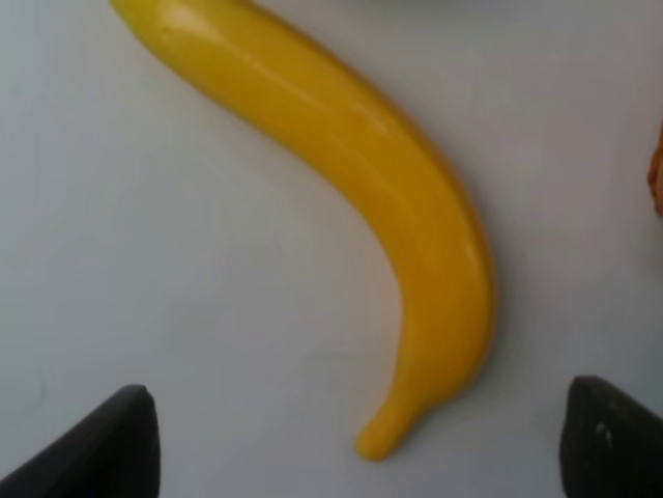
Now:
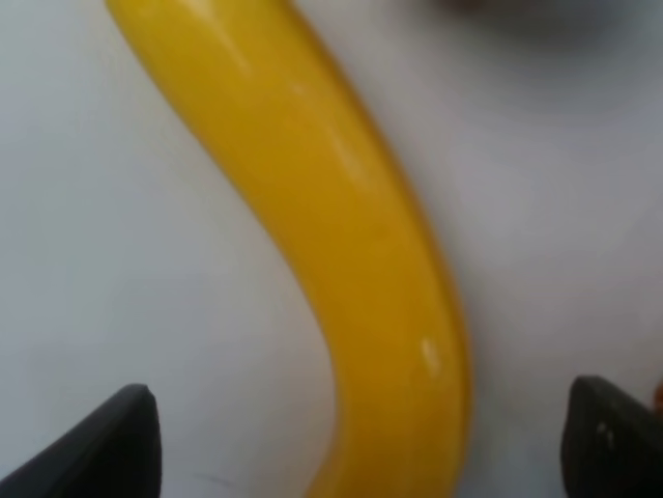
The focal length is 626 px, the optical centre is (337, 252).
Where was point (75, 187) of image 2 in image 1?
[193, 190]
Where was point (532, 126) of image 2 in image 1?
[473, 32]
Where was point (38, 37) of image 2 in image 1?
[141, 107]
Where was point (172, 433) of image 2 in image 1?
[311, 334]
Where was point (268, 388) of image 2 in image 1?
[363, 283]
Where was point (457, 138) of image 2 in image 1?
[423, 62]
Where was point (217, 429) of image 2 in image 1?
[339, 322]
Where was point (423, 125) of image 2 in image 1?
[395, 63]
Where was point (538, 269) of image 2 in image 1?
[522, 130]
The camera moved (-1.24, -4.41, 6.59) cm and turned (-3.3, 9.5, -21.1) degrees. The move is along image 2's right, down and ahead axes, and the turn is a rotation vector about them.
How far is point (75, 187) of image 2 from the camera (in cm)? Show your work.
Same point in image 1: (193, 190)
Lens distortion: small
With the camera's turn undone = (193, 190) rotated by (3.3, -9.5, 21.1) degrees = (120, 80)
Parallax in y = 80 - 187 = -107 px
Pixels from centre = 80 - 252 = -172 px
Depth = (focal length · move down - pixels from centre · move ahead) / parallax = (626 · (-4.41) - (-172) · 6.59) / (-107) = (-2760.66 - (-1133.48)) / (-107) = -1627.18 / (-107) = 15.2 cm
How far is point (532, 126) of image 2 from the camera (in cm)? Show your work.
Same point in image 1: (473, 32)
Lens distortion: small
With the camera's turn undone = (473, 32) rotated by (3.3, -9.5, 21.1) degrees = (446, 44)
Parallax in x = 446 - 532 = -86 px
Pixels from centre = 446 - 337 = 109 px
Depth = (focal length · move right - pixels from centre · move ahead) / parallax = (626 · (-1.24) - 109 · 6.59) / (-86) = (-776.24 - 718.31) / (-86) = -1494.55 / (-86) = 17.4 cm
